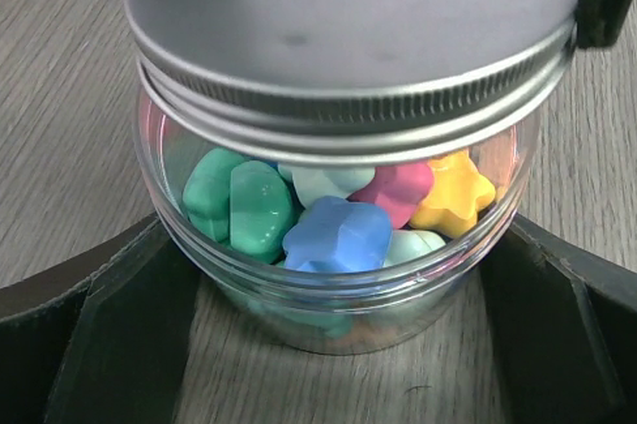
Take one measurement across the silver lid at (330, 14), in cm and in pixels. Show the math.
Physical size ≈ 6.8 cm
Edge pixels: (131, 21), (575, 6)
Apparent size = √((575 − 131)² + (21 − 6)²) = 444 px
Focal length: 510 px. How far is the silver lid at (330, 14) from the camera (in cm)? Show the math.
Depth = focal length × physical size / apparent size = 510 × 6.8 / 444 = 7.8 cm
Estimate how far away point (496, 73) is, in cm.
6.8
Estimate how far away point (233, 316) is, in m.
0.139
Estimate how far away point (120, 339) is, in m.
0.091
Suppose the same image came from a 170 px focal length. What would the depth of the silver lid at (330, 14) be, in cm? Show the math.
Depth = focal length × physical size / apparent size = 170 × 6.8 / 444 = 2.6 cm
